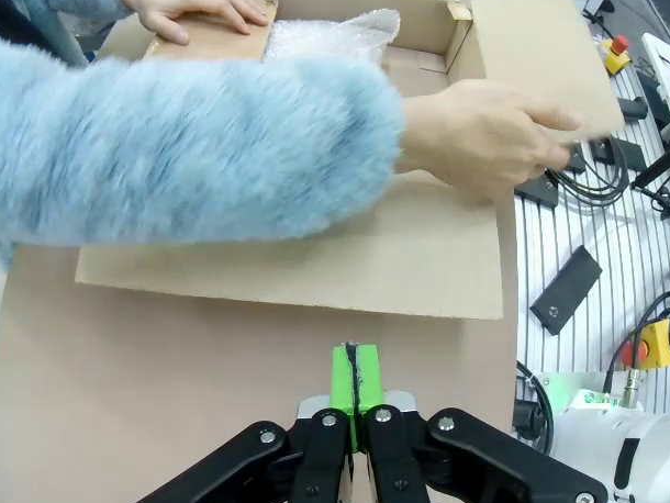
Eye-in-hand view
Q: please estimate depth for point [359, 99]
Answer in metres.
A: 0.205 metres
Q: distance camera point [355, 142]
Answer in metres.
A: 0.212 metres
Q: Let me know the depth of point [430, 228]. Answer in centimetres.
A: 29.2 centimetres
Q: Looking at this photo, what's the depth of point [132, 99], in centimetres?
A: 18.2 centimetres
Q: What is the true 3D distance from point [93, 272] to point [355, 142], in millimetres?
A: 211 millimetres
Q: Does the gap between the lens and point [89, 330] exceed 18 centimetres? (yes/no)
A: yes
